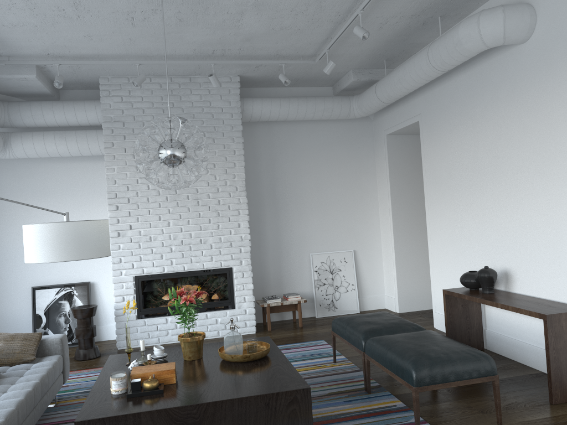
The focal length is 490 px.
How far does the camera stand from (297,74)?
20.7ft

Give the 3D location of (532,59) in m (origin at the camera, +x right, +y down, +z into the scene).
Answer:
(1.99, -1.22, 3.92)

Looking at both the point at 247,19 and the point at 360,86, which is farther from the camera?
the point at 360,86

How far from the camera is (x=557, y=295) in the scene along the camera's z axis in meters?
3.83

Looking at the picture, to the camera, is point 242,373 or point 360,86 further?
point 360,86

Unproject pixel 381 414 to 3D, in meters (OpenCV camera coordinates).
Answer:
(0.67, 1.39, 3.37)

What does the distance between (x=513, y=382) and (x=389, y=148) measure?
365cm

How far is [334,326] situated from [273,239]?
2.42m

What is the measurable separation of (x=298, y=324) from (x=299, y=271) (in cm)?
74

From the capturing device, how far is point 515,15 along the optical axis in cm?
384

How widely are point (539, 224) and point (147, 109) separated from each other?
4.37 meters

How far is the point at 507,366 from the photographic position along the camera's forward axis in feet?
13.9

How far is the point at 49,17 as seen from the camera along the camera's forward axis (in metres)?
4.12

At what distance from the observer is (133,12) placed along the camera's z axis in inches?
163

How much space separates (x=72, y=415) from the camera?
3.76 m

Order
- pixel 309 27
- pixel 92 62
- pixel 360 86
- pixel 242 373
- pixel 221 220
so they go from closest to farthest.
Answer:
pixel 242 373 < pixel 309 27 < pixel 92 62 < pixel 221 220 < pixel 360 86

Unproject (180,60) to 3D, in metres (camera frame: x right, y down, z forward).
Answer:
(-1.11, -1.64, 5.28)

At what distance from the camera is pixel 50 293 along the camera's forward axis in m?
6.10

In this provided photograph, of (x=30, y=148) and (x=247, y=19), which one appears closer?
(x=247, y=19)

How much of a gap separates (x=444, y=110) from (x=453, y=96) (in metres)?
0.22

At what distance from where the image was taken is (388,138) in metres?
6.73

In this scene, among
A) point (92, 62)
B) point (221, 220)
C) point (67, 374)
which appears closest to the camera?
point (67, 374)

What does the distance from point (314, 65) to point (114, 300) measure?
3.67 m
